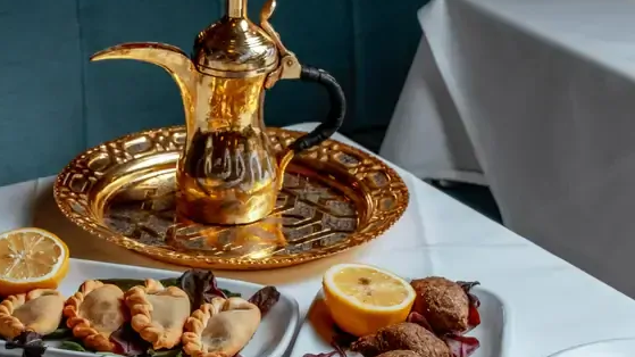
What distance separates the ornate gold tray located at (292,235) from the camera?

The distance between the lens and the ornate gold tray located at (292,235) is 138 centimeters.

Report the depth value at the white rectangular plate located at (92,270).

Along the camera's viewing axis, the white rectangular plate located at (92,270) is 130 centimeters out.

